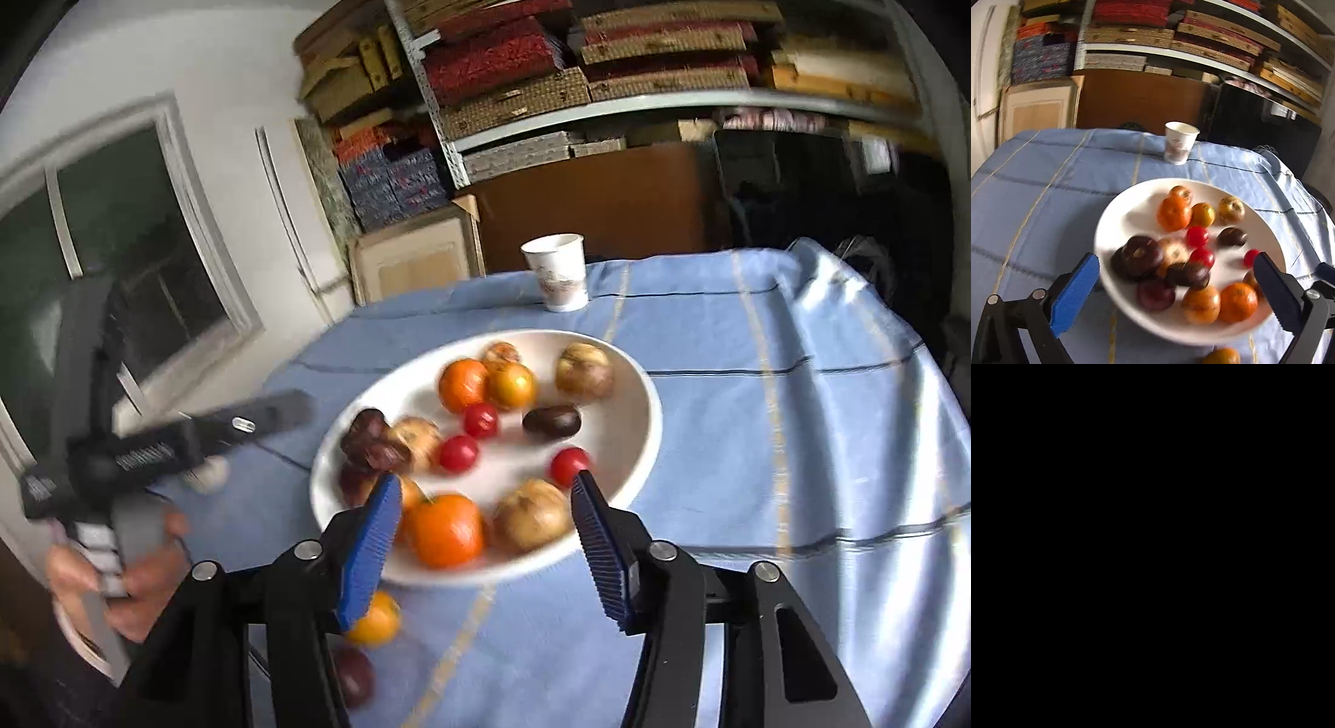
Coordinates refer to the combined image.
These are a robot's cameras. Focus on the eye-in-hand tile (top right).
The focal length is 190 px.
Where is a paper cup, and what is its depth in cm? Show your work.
Location: (1180, 142)
Edge pixels: (1165, 137), (1191, 149)
Apparent span = √((1191 − 1165)² + (149 − 137)²) = 29 px
True span ≈ 6.4 cm
Depth = focal length × true span ÷ apparent span = 190 × 6.4 ÷ 29 = 41.9 cm
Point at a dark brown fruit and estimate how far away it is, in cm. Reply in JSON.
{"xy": [1231, 237], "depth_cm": 26.0}
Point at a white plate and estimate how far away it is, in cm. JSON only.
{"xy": [1123, 215], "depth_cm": 25.3}
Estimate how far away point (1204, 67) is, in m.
1.05
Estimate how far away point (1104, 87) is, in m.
0.96
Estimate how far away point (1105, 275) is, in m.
0.17
